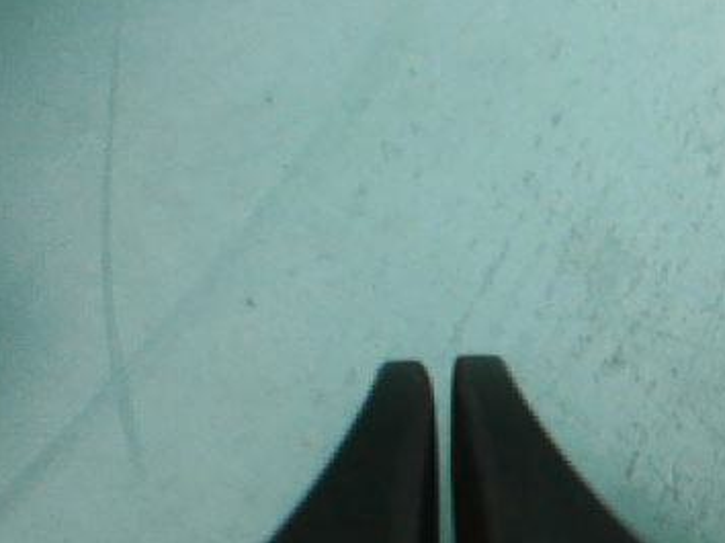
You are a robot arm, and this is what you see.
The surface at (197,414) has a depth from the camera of 0.252 m.
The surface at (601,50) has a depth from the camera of 0.322 m.
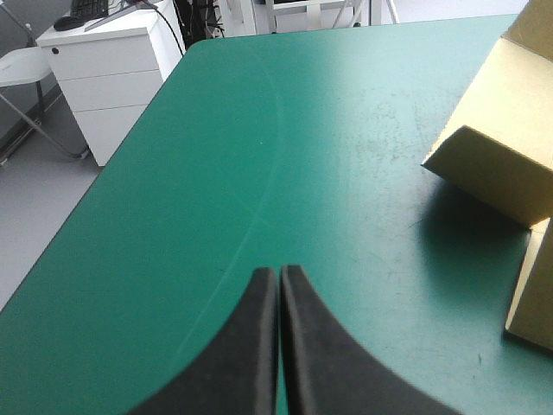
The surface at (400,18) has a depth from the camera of 2.431 m.
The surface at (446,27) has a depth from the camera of 0.666 m.
